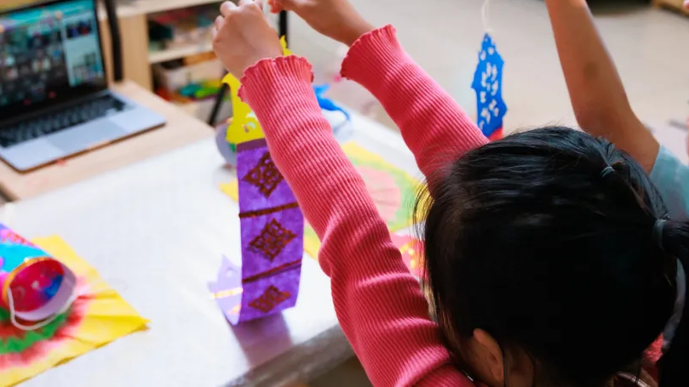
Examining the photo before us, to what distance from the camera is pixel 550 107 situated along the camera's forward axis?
298 centimetres

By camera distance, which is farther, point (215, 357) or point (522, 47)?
point (522, 47)

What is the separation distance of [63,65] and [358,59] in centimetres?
112

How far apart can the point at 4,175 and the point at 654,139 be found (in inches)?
45.6

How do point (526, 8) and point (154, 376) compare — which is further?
point (526, 8)

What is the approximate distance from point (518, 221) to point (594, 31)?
1.61 feet

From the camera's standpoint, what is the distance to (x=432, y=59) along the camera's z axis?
10.8 feet

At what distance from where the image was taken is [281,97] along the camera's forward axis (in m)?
0.73

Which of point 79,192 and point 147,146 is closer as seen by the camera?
point 79,192

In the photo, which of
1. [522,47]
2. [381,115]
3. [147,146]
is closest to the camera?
[147,146]

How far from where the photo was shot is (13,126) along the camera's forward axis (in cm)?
170

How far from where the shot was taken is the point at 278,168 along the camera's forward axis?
81 cm

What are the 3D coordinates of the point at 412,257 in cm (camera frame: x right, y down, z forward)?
(9, 9, 108)

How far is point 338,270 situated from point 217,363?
1.08 ft

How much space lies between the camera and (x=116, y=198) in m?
1.25

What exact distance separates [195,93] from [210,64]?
128 mm

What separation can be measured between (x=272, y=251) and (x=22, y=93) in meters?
1.02

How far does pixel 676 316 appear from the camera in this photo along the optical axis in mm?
630

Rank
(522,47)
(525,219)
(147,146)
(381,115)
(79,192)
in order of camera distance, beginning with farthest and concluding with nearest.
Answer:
(522,47), (381,115), (147,146), (79,192), (525,219)

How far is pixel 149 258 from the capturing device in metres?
1.12

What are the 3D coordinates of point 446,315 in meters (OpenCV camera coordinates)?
(0.08, 0.10, 0.66)

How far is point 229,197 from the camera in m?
1.26

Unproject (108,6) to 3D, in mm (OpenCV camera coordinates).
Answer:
(-560, -444, 1910)
